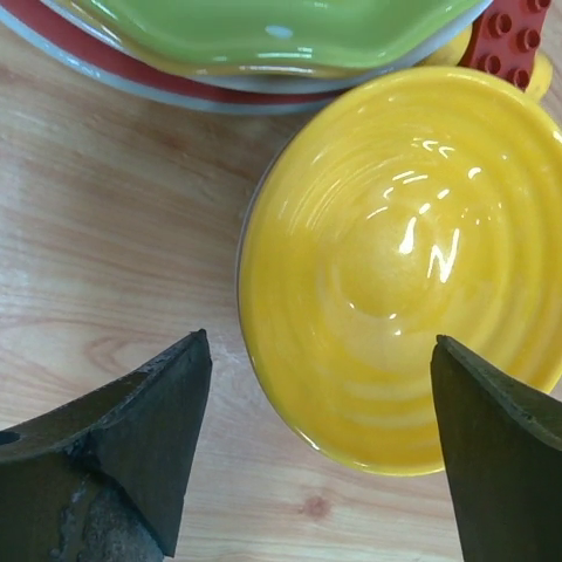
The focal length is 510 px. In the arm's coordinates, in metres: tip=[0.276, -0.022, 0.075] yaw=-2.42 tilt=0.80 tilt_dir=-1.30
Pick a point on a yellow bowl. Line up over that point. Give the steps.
Yellow bowl: pixel (420, 227)
Where the gripper would land: (306, 334)
Gap right in the picture ≈ 0.046 m
Gap up in the picture ≈ 0.033 m
Picture right, in the arm's axes = (cos(yaw), sin(yaw)) = (cos(-2.42), sin(-2.42)) = (-0.751, -0.661)
Picture up, in the arm's axes = (-sin(yaw), cos(yaw)) = (0.661, -0.751)
Move = gap right × picture right + gap up × picture up = 0.046 × (-0.751, -0.661) + 0.033 × (0.661, -0.751) = (-0.013, -0.055) m
Target = tip + move = (0.276, -0.022) + (-0.013, -0.055) = (0.263, -0.077) m
Distance to move = √((-0.013)² + (-0.055)²) = 0.057 m
Lined up before moving (within 0.02 m)? 0.057 ≥ 0.02, so no
